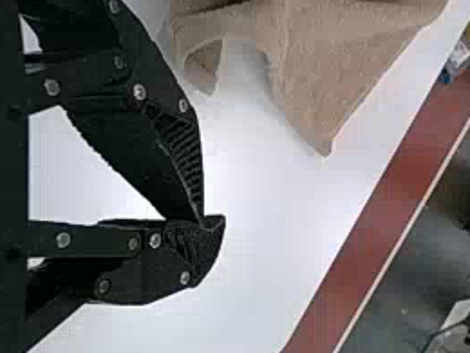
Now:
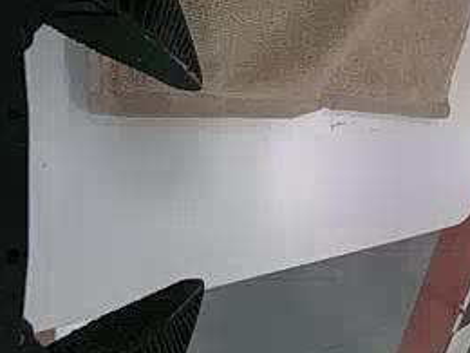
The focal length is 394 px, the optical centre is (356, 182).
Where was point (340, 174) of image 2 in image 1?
[110, 334]
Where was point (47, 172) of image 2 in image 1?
out of view
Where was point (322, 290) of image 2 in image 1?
out of view
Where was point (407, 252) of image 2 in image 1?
hidden
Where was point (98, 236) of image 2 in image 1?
out of view
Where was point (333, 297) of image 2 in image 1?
out of view
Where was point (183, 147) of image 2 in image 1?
out of view
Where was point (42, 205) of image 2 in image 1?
out of view
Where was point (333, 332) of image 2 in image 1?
out of view
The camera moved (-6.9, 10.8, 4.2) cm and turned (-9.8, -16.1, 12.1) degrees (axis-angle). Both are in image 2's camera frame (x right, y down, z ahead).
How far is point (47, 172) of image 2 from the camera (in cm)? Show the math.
Same point in image 1: out of view, so can't triangulate
Estimated depth ≈ 20.4 cm
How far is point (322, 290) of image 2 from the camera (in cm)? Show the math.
Same point in image 1: out of view, so can't triangulate
Estimated depth ≈ 189.2 cm
